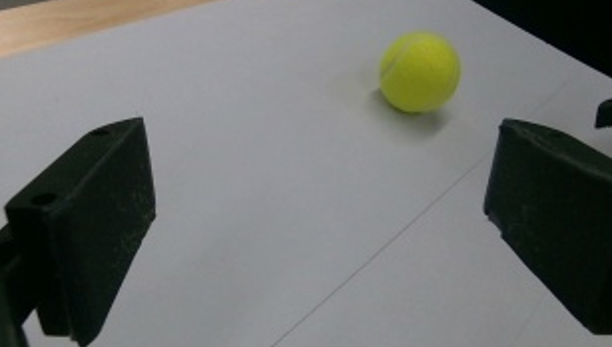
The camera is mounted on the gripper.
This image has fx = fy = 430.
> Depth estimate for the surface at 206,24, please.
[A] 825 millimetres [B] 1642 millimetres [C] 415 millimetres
[C] 415 millimetres
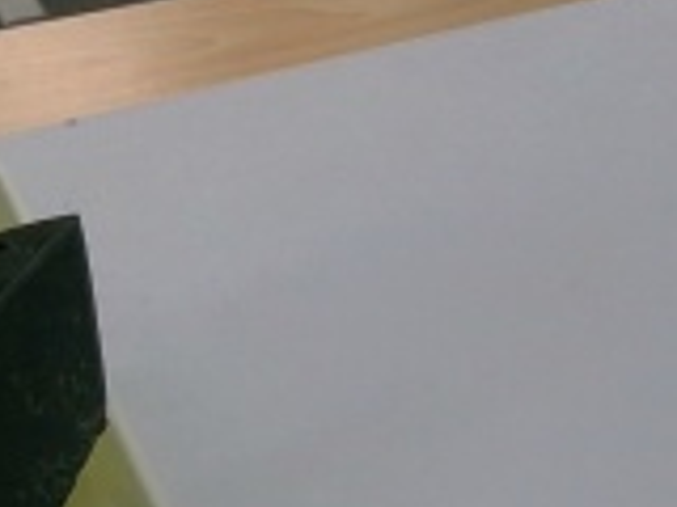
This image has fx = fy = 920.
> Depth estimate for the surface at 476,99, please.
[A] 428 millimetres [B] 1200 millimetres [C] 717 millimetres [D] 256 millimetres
[A] 428 millimetres
